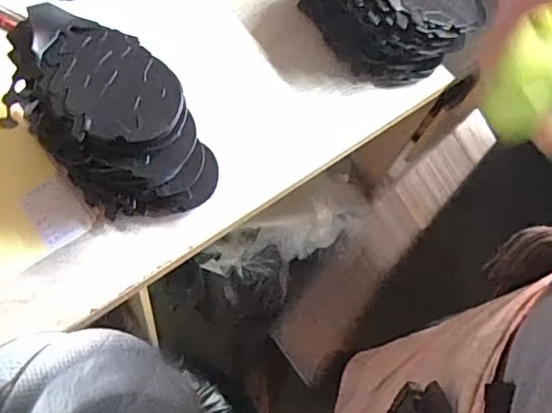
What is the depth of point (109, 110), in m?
0.456
